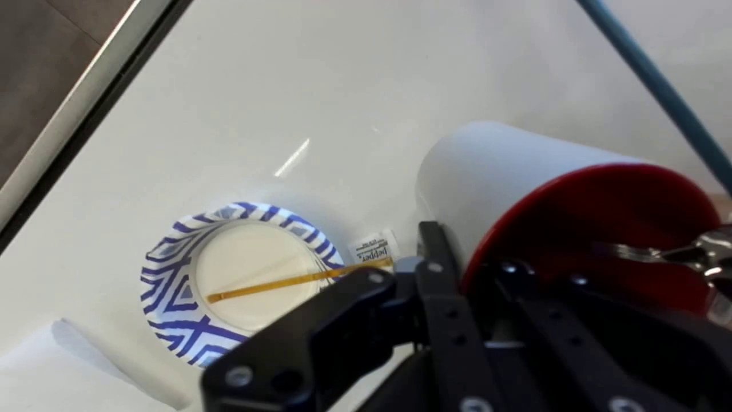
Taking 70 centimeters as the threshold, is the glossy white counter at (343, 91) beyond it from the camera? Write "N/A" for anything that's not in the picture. no
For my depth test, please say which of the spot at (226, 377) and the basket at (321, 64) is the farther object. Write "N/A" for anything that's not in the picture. N/A
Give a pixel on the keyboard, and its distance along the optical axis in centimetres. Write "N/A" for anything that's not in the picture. N/A
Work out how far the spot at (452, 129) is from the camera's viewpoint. 31 centimeters
